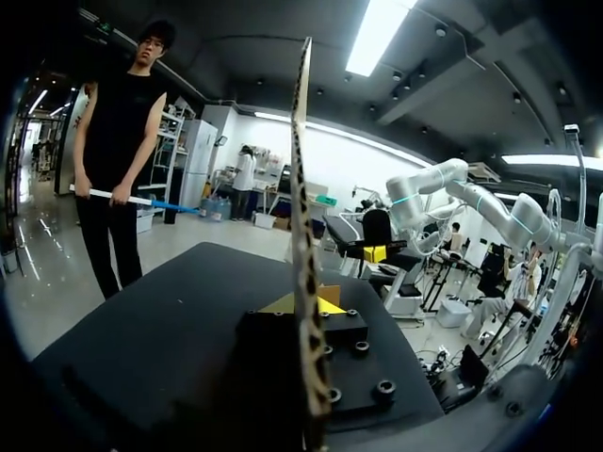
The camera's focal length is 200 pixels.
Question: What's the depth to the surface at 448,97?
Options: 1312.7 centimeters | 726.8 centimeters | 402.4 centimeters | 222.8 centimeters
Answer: 222.8 centimeters

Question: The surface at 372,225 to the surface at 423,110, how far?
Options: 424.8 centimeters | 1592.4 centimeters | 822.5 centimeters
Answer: 424.8 centimeters

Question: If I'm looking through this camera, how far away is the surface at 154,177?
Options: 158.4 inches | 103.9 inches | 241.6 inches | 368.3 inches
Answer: 103.9 inches

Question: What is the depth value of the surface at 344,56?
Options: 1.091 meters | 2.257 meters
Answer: 2.257 meters

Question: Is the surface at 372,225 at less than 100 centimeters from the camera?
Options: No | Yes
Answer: Yes

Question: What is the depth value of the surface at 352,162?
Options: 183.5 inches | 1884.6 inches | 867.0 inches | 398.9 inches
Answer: 183.5 inches

